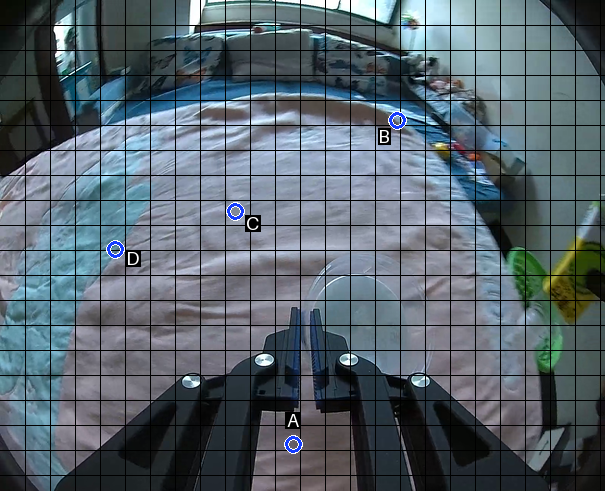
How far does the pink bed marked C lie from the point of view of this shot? 8.1 in from the camera.
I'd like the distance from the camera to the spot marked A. That's 4.7 in.
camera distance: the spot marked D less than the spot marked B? yes
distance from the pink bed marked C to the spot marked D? Looks like 5.0 in.
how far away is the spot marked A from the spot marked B Close to 19.8 in.
